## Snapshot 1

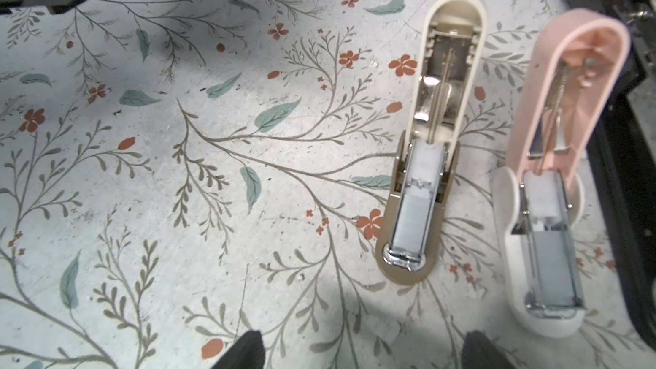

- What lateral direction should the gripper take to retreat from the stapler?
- Left.
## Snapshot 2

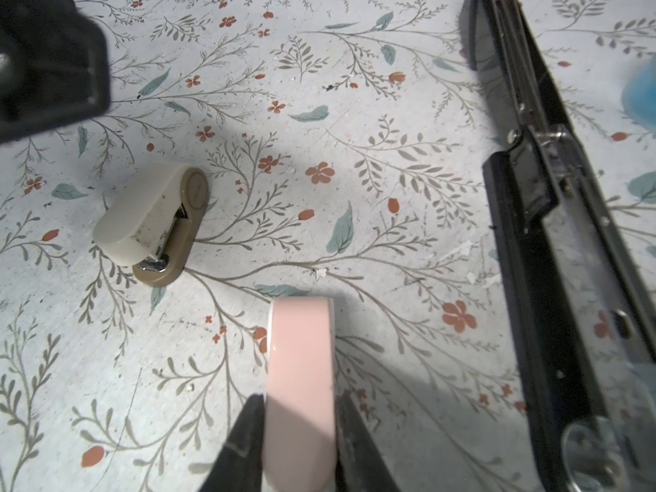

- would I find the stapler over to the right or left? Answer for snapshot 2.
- Left.
